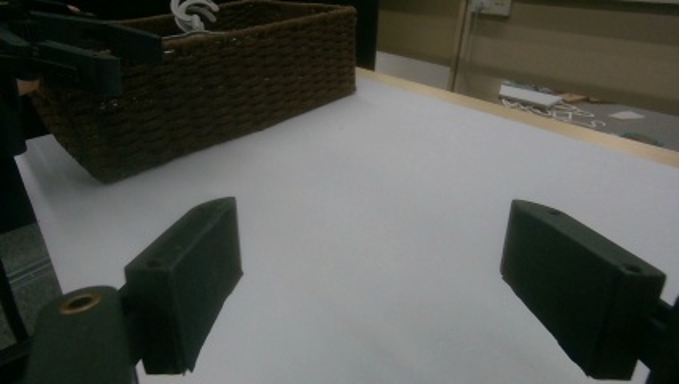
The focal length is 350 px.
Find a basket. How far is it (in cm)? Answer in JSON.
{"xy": [241, 77], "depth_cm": 40.9}
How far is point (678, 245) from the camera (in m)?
0.267
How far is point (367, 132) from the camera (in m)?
0.444
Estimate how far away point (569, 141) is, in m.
0.410
